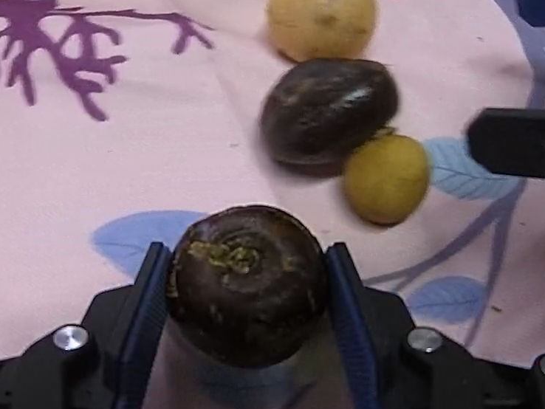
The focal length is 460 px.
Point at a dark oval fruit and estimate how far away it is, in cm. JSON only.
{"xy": [329, 115], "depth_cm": 12.7}
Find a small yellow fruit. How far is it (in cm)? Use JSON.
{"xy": [385, 179], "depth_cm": 12.4}
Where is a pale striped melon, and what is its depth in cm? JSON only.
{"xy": [321, 9], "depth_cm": 15.2}
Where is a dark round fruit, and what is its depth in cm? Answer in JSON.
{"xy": [247, 283], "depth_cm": 10.2}
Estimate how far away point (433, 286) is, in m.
0.125
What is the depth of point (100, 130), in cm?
15.7
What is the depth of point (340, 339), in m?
0.095
